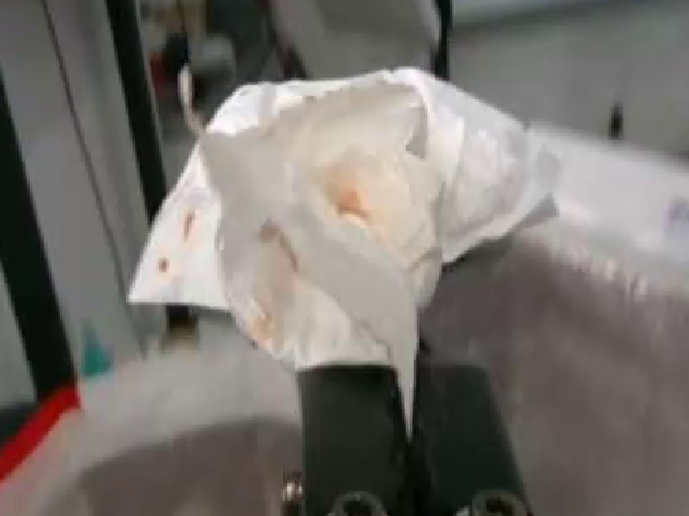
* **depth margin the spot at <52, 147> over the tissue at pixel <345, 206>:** 0.9 m
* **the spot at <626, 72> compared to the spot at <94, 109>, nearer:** the spot at <94, 109>
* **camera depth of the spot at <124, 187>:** 1.3 m
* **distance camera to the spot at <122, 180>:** 1.3 m
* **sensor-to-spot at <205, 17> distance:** 2.4 m
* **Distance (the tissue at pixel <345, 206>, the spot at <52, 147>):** 1.0 m
